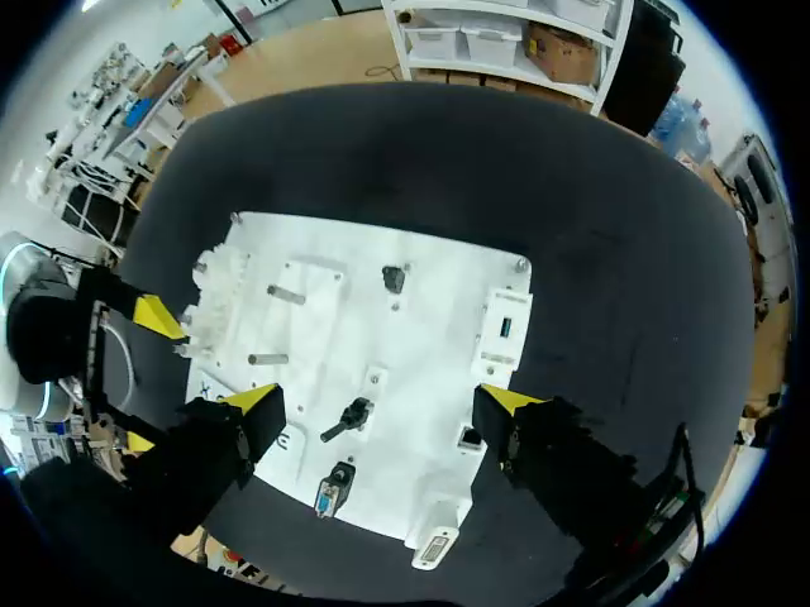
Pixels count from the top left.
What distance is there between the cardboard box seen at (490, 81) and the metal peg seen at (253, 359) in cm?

157.8 cm

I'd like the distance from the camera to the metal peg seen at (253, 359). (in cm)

16.1 cm

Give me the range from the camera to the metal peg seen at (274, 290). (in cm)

17.7 cm

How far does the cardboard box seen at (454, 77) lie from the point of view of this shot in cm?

106.9 cm

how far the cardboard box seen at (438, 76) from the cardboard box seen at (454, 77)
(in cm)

9.5 cm

